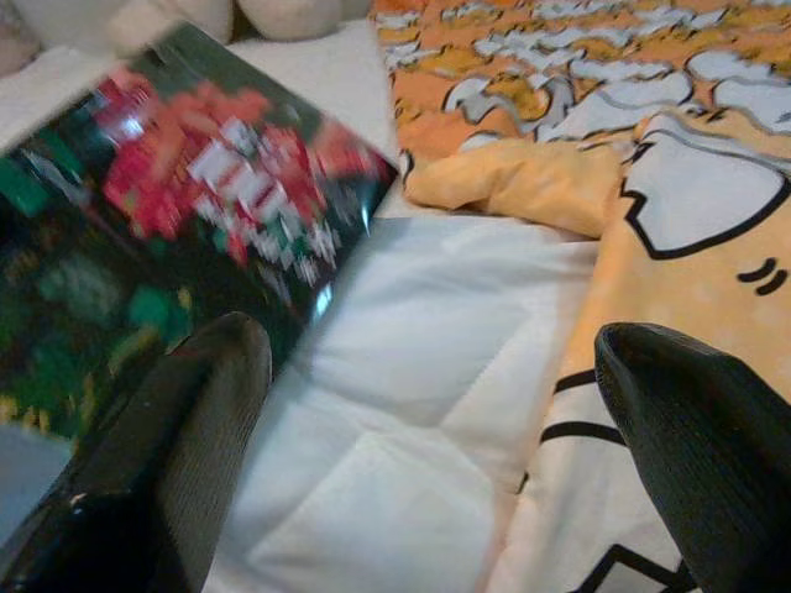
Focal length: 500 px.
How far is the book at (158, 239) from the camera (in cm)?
23.6
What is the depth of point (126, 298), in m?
0.207
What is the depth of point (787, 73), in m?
0.570
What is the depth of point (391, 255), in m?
0.356
